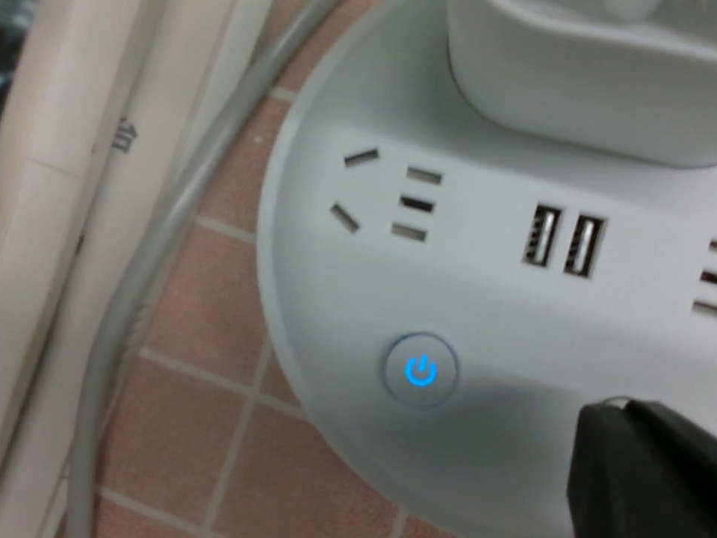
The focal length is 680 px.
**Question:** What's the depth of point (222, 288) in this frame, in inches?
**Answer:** Roughly 7.2 in from the viewpoint.

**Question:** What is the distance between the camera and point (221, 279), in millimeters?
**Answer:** About 184 mm.

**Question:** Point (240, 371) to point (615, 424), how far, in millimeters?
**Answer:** The distance is about 104 mm.

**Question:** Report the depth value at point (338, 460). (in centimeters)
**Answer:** It's roughly 17.9 cm from the lens.

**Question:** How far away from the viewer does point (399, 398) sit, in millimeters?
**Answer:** Its depth is about 147 mm.

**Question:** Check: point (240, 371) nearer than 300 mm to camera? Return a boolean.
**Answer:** True

